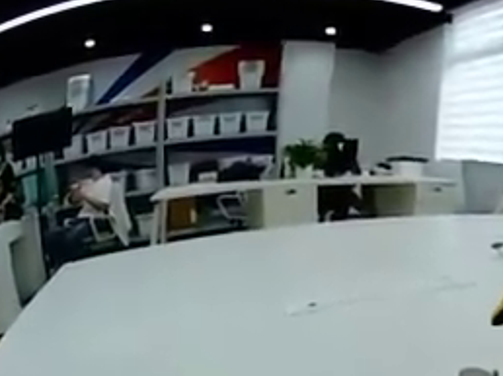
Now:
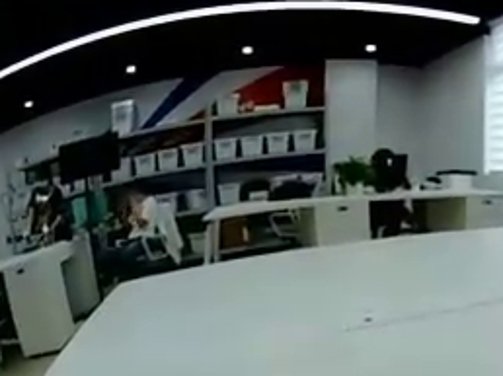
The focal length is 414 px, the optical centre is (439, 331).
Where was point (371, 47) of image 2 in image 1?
[330, 30]
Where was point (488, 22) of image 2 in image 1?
[450, 10]
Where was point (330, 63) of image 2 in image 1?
[288, 44]
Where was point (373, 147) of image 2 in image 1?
[325, 130]
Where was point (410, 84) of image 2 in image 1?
[366, 69]
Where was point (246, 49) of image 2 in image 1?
[205, 27]
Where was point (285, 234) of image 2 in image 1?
[233, 217]
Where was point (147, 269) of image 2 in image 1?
[93, 250]
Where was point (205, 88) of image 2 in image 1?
[161, 65]
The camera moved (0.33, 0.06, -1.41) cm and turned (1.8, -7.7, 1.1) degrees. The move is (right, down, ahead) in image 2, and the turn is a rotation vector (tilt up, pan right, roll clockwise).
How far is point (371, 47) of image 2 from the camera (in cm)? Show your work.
Match in image 1: (330, 30)
Lens distortion: too large to triangulate
Estimated depth ~ 481.5 cm
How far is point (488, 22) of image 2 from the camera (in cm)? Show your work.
Match in image 1: (450, 10)
Lens distortion: too large to triangulate
Estimated depth ~ 385.0 cm
